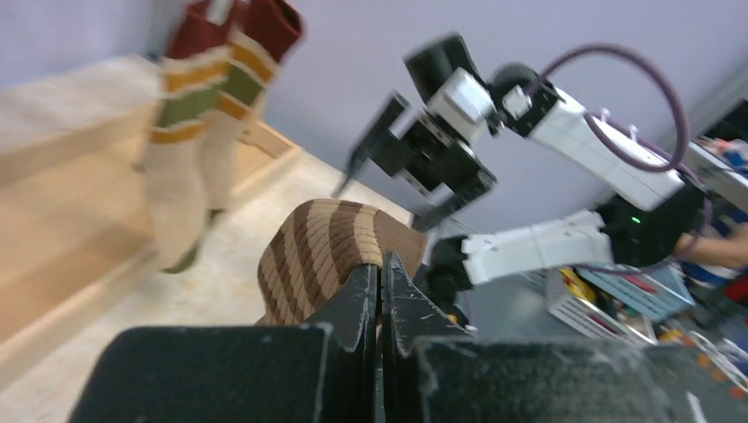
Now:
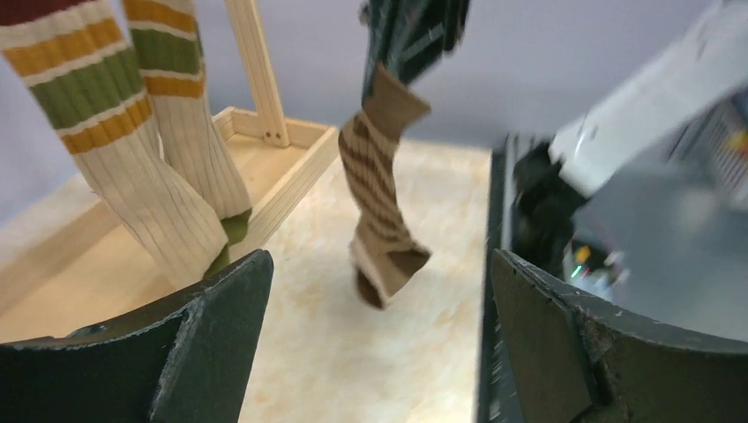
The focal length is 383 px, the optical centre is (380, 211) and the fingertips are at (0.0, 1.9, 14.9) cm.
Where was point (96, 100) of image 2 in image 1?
[188, 113]
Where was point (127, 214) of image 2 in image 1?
[158, 193]
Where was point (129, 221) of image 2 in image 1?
[156, 198]
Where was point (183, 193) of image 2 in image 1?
[196, 189]
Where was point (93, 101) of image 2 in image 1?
[186, 113]
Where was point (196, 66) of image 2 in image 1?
[253, 101]
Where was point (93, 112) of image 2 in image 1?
[180, 119]
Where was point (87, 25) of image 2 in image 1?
[215, 64]
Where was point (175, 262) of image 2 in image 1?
[172, 240]
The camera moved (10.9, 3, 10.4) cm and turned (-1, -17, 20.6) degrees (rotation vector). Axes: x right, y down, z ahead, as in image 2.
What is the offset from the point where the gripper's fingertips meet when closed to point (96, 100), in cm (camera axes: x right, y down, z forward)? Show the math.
Match in image 1: (188, 113)
Lens distortion: small
Corrected for the turn = (188, 113) rotated by (1, 17, -20.6) degrees = (292, 164)
Disparity in x = 292 - 96 = 196 px
Pixels from centre = 292 - 380 = -88 px
Depth = (focal length * move right - pixels from centre * move ahead) / disparity = (383 * 10.9 - (-88) * 10.4) / 196 = (4174.7 - (-915.2)) / 196 = 5089.9 / 196 = 26.0 cm
Right of the camera: about -19.6 cm
Down from the camera: about -7.6 cm
From the fingertips = (right, down, depth) - fingertips = (-19.6, -7.6, 26.0) - (0.0, 1.9, 14.9) = (-19.6, -9.5, 11.1) cm
Between the fingers? no
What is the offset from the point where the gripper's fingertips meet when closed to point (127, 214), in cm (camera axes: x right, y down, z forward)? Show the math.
Match in image 1: (158, 193)
Lens distortion: small
Corrected for the turn = (158, 193) rotated by (1, 17, -20.6) degrees = (295, 240)
Disparity in x = 295 - 127 = 168 px
Pixels from centre = 295 - 380 = -85 px
Depth = (focal length * move right - pixels from centre * move ahead) / disparity = (383 * 10.9 - (-85) * 10.4) / 168 = (4174.7 - (-884)) / 168 = 5058.7 / 168 = 30.1 cm
Right of the camera: about -20.1 cm
Down from the camera: about 0.2 cm
From the fingertips = (right, down, depth) - fingertips = (-20.1, 0.2, 30.1) - (0.0, 1.9, 14.9) = (-20.1, -1.7, 15.2) cm
Between the fingers? no
